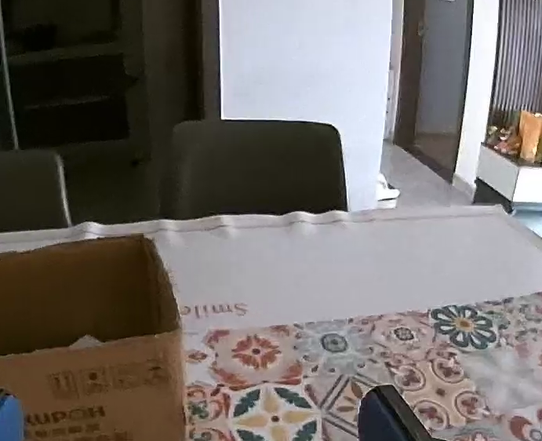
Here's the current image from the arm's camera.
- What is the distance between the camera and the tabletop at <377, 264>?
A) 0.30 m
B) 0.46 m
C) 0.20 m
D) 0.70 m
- D) 0.70 m
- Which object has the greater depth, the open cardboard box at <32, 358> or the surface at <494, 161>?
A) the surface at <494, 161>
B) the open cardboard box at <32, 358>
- A) the surface at <494, 161>
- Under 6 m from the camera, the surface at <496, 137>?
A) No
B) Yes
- B) Yes
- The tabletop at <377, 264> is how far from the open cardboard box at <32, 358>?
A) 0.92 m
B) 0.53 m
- B) 0.53 m
